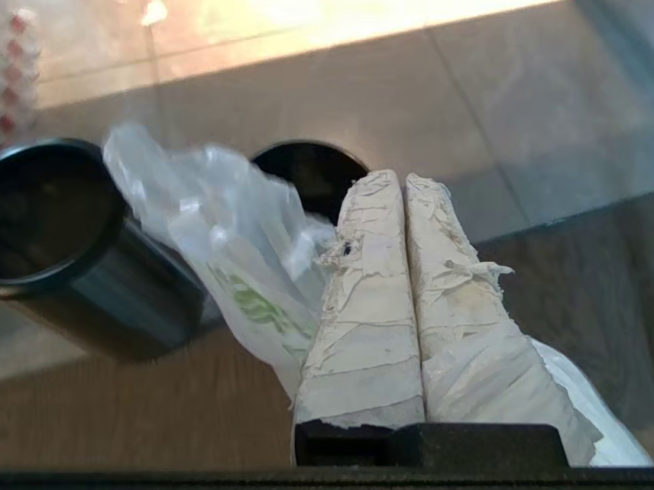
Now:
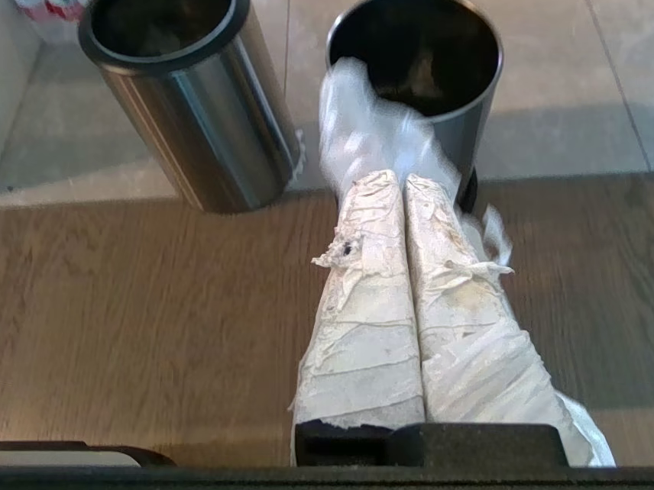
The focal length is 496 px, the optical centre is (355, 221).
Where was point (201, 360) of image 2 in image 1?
out of view
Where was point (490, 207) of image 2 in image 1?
hidden
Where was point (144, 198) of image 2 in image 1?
[50, 364]
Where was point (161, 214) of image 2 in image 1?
[74, 379]
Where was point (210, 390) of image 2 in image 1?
out of view
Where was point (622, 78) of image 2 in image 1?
[490, 140]
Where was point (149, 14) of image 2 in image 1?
[18, 203]
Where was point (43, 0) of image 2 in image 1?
out of view
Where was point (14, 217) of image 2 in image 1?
out of view
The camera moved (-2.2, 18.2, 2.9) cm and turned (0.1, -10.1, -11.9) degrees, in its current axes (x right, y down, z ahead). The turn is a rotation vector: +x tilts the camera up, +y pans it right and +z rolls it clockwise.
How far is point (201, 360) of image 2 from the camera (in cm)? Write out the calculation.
Match in image 1: out of view, so can't triangulate
Estimated depth ≈ 71.8 cm
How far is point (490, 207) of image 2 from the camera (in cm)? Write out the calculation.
Match in image 1: hidden, so can't triangulate
Estimated depth ≈ 80.4 cm
